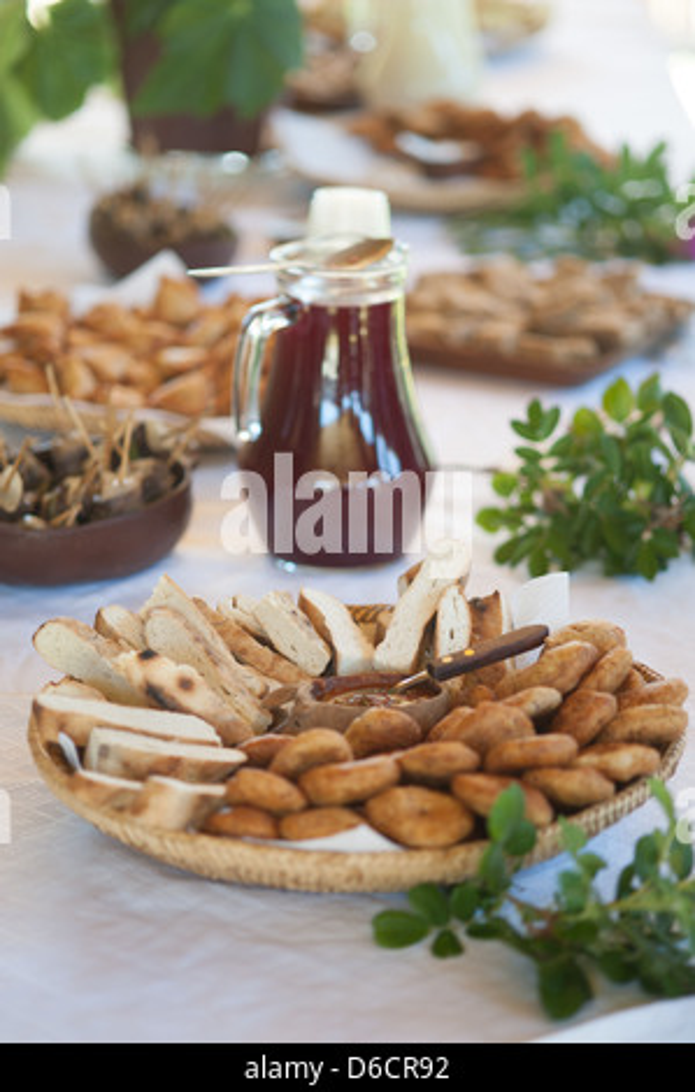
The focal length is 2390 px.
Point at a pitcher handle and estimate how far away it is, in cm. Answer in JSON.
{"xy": [254, 361], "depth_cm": 194.5}
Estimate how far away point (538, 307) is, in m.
2.60
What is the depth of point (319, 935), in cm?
151.0
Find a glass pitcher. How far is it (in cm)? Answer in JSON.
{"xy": [331, 412], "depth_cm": 196.2}
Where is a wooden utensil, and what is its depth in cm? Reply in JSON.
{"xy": [328, 263], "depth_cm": 191.9}
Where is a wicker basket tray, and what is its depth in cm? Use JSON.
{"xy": [321, 860], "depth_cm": 146.3}
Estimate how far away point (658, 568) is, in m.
2.02
